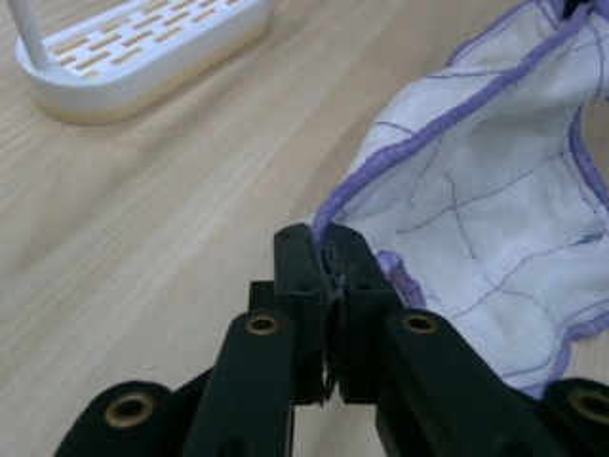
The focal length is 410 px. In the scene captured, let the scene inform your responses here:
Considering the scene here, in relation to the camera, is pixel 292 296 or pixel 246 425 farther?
pixel 292 296

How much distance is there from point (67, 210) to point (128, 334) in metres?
0.066

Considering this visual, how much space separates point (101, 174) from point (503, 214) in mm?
194

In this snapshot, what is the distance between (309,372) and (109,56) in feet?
0.715

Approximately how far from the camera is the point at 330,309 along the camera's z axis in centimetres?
8.2

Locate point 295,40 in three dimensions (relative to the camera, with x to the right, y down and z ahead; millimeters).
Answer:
(-6, -128, 282)

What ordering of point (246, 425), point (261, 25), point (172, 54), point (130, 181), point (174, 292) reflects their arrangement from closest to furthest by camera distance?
point (246, 425), point (174, 292), point (130, 181), point (172, 54), point (261, 25)

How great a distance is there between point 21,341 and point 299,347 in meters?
0.123

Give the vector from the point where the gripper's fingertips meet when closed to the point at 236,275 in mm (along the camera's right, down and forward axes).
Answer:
(-32, 12, 61)

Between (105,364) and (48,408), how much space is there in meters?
0.022

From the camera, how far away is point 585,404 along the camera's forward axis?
0.057 metres

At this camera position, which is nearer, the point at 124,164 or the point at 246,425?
the point at 246,425

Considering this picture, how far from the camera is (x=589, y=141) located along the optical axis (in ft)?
0.890

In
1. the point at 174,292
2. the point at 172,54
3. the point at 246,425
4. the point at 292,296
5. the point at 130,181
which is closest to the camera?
the point at 246,425

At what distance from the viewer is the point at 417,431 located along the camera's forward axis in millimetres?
63

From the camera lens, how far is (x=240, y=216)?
0.192 m

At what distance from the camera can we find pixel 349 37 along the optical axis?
0.966 feet

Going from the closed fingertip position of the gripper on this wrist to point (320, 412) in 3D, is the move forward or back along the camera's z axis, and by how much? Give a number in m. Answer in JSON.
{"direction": "forward", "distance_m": 0.036}

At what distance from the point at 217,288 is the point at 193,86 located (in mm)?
130

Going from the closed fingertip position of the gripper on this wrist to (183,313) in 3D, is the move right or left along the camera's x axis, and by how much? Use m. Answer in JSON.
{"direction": "left", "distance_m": 0.051}

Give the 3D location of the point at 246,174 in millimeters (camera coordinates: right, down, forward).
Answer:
(-29, -27, 207)

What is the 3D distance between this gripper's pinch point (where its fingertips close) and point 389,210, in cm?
6.3

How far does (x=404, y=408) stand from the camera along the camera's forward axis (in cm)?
6.7

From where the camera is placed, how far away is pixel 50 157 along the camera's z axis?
19.1cm

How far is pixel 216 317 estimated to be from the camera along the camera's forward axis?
16.3cm

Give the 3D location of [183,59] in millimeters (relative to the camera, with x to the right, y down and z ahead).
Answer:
(-66, -92, 222)
